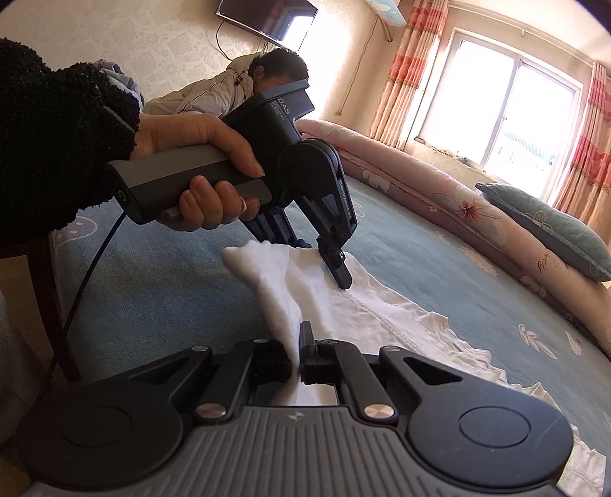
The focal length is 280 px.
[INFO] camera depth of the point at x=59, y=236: 22.9 cm.
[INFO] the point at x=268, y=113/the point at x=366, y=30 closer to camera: The point at x=268, y=113.
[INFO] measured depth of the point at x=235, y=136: 18.8 cm.
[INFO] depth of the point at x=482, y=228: 82.6 cm.
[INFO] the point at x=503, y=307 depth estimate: 46.9 cm.
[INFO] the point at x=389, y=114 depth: 239.1 cm.
